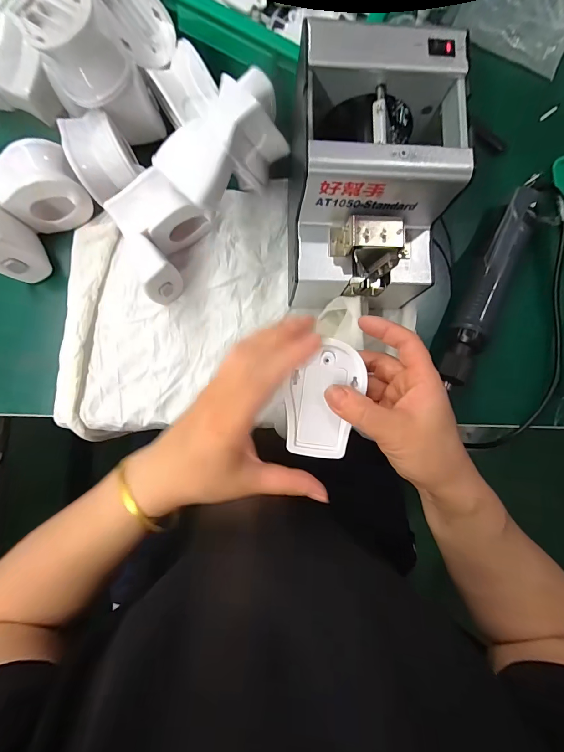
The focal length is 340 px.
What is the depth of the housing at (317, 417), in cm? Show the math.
Edges: (342, 341), (302, 456)
Real size across the line of sight ~ 9.1 cm
Size in the image = sqrt((342 - 302)**2 + (456 - 341)**2) = 122 px
Distance from the camera = focal length * real size / size in the image = 340 * 9.1 / 122 = 25.4 cm
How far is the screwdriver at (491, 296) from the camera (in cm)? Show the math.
Edges: (532, 184), (445, 387)
Real size across the line of sight ~ 24.2 cm
Size in the image = sqrt((532 - 445)**2 + (387 - 184)**2) = 221 px
Distance from the camera = focal length * real size / size in the image = 340 * 24.2 / 221 = 37.2 cm
